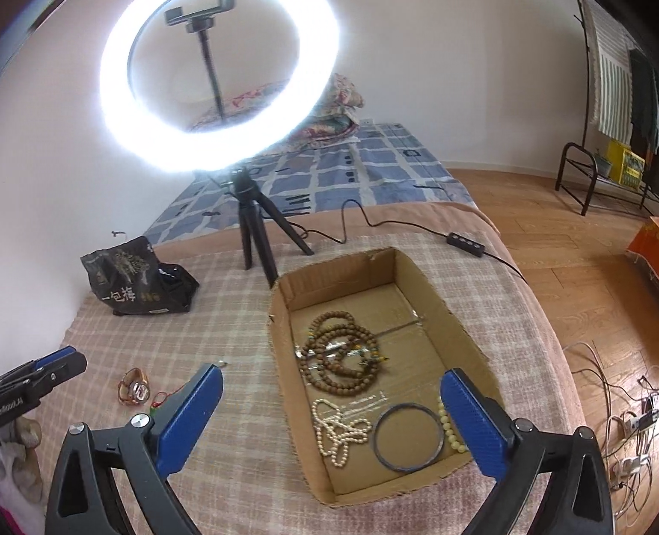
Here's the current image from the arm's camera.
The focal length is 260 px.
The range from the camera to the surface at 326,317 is 13 in.
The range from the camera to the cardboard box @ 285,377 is 9 in.
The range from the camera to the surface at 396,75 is 46 in.
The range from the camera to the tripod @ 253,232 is 13 in.
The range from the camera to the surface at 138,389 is 10 in.
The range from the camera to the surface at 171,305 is 15 in.
